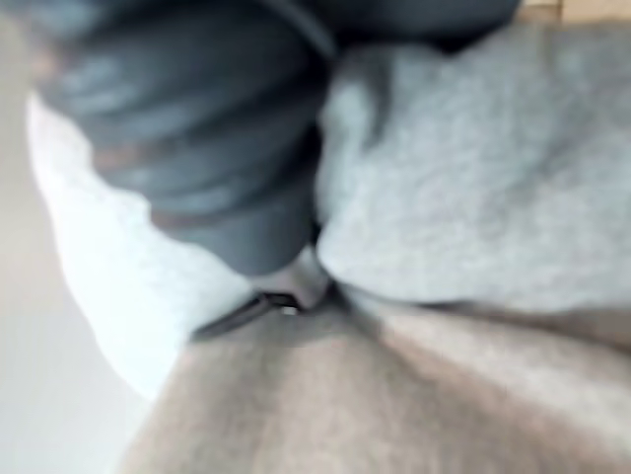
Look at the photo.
Estimate how far from the lens the surface at (209, 341) is. I need it in centimetres. Roughly is fine. Tell me briefly.
9 cm.
Say the depth of the surface at (65, 191). I need it in centimetres. Roughly is fine. Tell me briefly.
Around 7 cm.
depth of the surface at (549, 339)
I need it in centimetres. Roughly is fine. Answer in a sentence.
It's 7 cm away.
Could you estimate how far the surface at (326, 233) is from the camera? I need it in centimetres. Roughly is fine. Tell me briefly.
Close to 8 cm.
Camera-to-surface at (340, 411) range? I need it in centimetres. Roughly is fine. Tell me briefly.
Roughly 7 cm from the viewpoint.
How far apart are the surface at (326, 233) and the surface at (340, 411) in real space, point to point? I need it in centimetres. Roughly is fine. Tell me briefly.
Approximately 4 cm.
i need the depth for the surface at (299, 217)
I need it in centimetres. Roughly is fine. Tell me briefly.
Approximately 7 cm.
camera to the surface at (302, 48) distance pls
I need it in centimetres. Roughly is fine. Tell me briefly.
Estimated at 6 cm.
